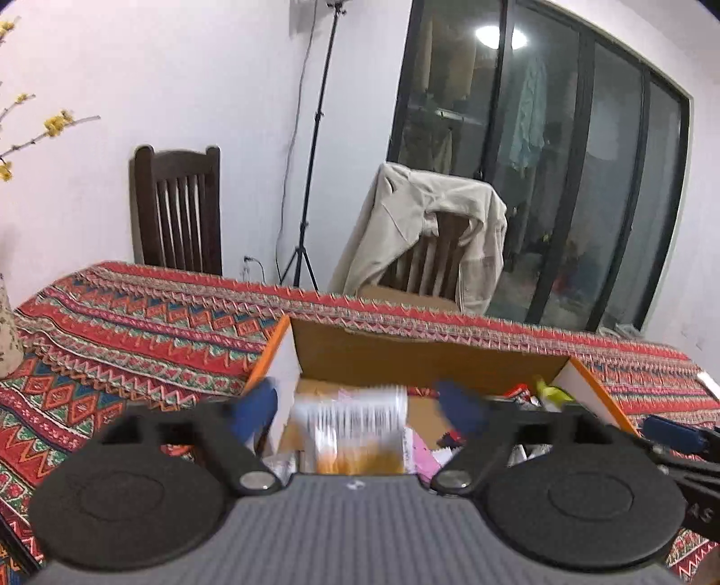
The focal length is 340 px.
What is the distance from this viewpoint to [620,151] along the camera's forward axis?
161.1 cm

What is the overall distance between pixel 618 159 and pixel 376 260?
77.64 inches

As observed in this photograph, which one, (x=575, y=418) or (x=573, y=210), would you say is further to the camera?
(x=573, y=210)

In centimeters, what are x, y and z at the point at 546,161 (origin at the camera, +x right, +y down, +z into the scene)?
(130.8, -95.9, 191.4)

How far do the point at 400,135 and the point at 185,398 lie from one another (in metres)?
1.787

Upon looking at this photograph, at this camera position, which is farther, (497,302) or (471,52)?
(497,302)

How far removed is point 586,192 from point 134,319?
94.44 inches

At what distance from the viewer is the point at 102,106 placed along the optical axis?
410 mm

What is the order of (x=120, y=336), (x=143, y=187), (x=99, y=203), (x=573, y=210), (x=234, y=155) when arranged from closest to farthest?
(x=120, y=336)
(x=99, y=203)
(x=143, y=187)
(x=234, y=155)
(x=573, y=210)

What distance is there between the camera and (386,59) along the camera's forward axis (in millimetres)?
1433

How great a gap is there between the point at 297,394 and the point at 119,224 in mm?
573

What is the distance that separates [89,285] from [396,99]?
167.0 centimetres

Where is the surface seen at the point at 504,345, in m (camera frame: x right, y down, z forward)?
(0.229, 0.070, 0.486)

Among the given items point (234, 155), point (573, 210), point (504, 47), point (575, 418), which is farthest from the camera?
point (573, 210)

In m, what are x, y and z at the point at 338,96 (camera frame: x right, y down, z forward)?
(-0.093, -1.017, 1.456)

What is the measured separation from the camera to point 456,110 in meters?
1.720

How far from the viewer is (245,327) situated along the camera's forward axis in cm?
42.2

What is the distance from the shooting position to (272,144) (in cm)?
136.8

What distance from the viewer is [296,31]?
124.1 cm

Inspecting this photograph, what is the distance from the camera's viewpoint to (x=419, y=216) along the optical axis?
112.9 cm

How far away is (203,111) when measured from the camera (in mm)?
787

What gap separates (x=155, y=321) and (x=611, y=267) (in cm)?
258.1

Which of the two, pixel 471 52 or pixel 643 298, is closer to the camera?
pixel 471 52
